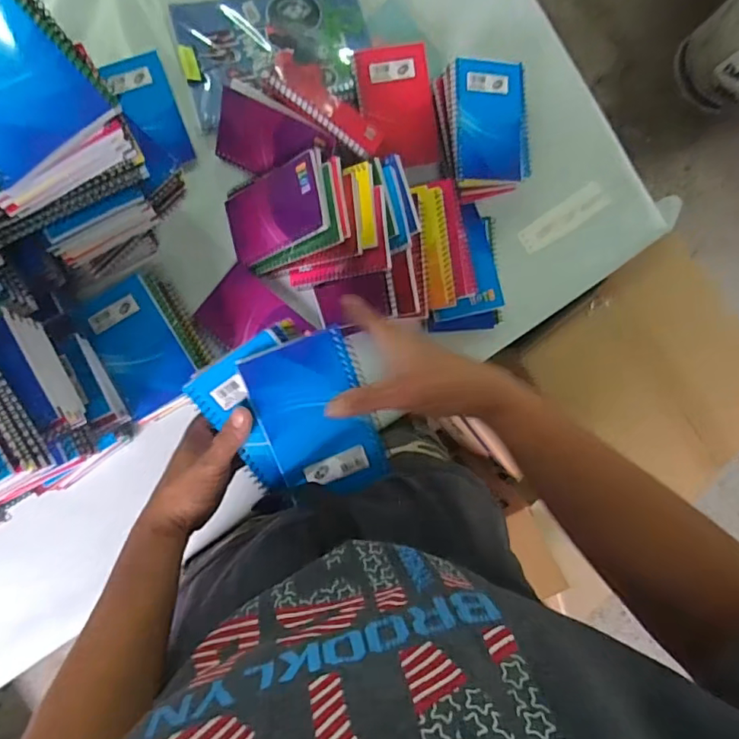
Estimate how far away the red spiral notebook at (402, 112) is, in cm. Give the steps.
Edge pixels: (388, 46), (407, 167)
Actual size ≈ 14.1 cm
Size in pixels = sqrt((407 - 388)^2 + (167 - 46)^2) = 122 px
Focal length ≈ 520 px
Depth = focal length * actual size / size in pixels = 520 * 14.1 / 122 = 60.1 cm
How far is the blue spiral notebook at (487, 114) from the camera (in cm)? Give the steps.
Edge pixels: (490, 60), (492, 184)
Actual size ≈ 14.0 cm
Size in pixels = sqrt((492 - 490)^2 + (184 - 60)^2) = 124 px
Depth = focal length * actual size / size in pixels = 520 * 14.0 / 124 = 58.7 cm
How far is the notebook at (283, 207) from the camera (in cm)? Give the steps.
Edge pixels: (317, 149), (241, 263)
Actual size ≈ 14.6 cm
Size in pixels = sqrt((317 - 241)^2 + (263 - 149)^2) = 137 px
Depth = focal length * actual size / size in pixels = 520 * 14.6 / 137 = 55.4 cm
